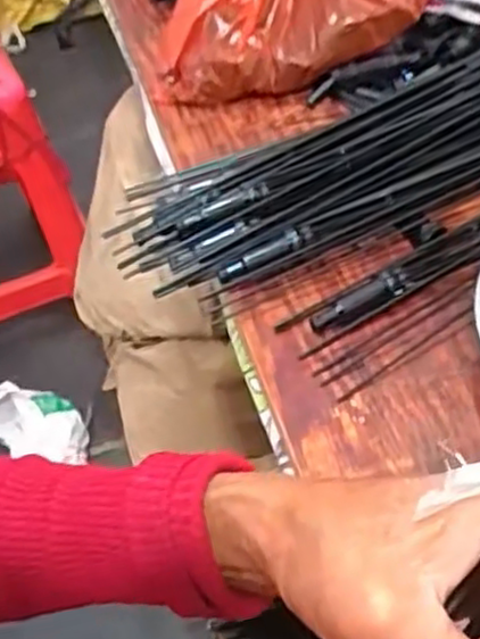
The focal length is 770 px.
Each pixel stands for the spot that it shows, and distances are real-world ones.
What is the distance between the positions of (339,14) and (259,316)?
312mm

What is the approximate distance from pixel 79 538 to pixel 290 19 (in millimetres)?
594

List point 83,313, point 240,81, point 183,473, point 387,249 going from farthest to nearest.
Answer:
point 83,313
point 240,81
point 387,249
point 183,473

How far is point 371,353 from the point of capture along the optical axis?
573mm

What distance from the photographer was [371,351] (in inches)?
22.59

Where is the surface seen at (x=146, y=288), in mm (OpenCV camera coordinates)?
(-129, -37, 1053)

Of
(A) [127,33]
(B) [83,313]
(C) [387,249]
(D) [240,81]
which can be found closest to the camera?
(C) [387,249]

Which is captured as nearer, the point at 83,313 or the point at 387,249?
the point at 387,249

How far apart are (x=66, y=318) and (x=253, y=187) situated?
1070 millimetres

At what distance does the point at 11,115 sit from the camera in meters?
1.332

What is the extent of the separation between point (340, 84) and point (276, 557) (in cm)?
60.1

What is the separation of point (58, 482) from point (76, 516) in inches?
0.76

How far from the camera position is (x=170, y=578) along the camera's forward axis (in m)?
0.292

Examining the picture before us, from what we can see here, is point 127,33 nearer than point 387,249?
No

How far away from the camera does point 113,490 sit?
30.2 centimetres

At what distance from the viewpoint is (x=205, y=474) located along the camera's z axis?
0.934 feet

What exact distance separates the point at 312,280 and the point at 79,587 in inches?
14.04

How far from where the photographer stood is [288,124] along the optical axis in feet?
2.510

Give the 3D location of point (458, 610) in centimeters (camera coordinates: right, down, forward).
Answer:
(6.7, 8.9, 23.2)

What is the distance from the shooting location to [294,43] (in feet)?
2.491

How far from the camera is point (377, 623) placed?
0.208m

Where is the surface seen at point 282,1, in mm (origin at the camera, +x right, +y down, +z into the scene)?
(35, -284, 776)

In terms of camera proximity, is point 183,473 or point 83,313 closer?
point 183,473
